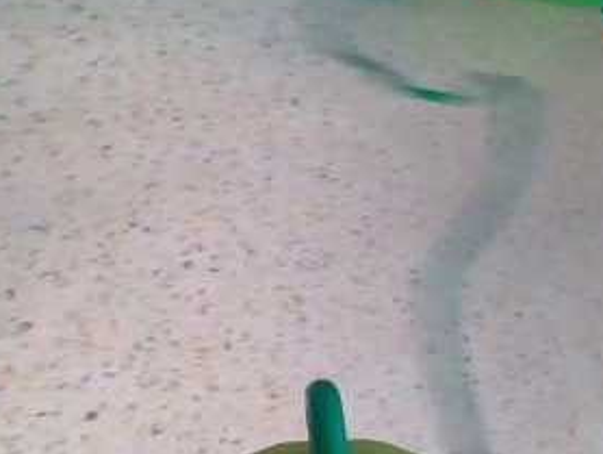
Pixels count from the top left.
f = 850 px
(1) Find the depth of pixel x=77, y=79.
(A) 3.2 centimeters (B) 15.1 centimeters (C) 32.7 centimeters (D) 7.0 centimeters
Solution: C
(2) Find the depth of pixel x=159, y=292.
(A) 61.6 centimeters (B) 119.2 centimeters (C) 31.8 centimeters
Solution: C
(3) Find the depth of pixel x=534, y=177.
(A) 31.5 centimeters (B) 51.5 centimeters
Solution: B
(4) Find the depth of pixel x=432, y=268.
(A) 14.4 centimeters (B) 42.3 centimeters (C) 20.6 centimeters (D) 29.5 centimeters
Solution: B
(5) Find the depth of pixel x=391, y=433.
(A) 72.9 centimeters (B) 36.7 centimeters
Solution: B
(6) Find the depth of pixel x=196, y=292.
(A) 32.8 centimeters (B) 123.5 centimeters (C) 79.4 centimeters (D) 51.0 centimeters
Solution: A
